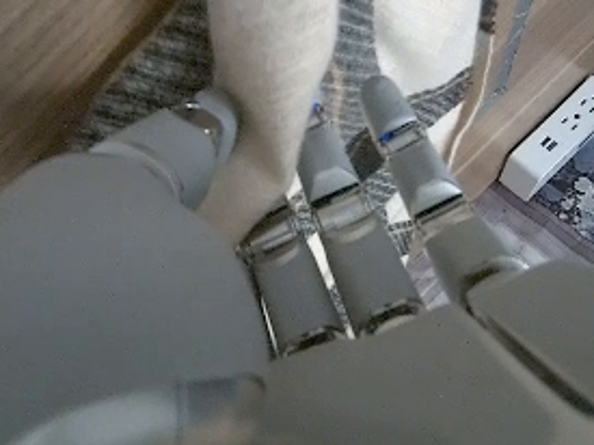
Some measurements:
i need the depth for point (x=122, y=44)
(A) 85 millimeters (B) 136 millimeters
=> (B) 136 millimeters
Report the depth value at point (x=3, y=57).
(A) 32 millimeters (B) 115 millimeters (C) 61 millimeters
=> (B) 115 millimeters
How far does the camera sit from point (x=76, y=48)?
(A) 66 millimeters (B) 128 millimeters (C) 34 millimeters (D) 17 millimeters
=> (B) 128 millimeters
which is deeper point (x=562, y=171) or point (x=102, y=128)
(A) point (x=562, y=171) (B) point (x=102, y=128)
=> (A) point (x=562, y=171)
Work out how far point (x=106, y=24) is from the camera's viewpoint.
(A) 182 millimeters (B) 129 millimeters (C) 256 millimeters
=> (B) 129 millimeters
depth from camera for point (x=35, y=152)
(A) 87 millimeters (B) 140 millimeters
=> (B) 140 millimeters
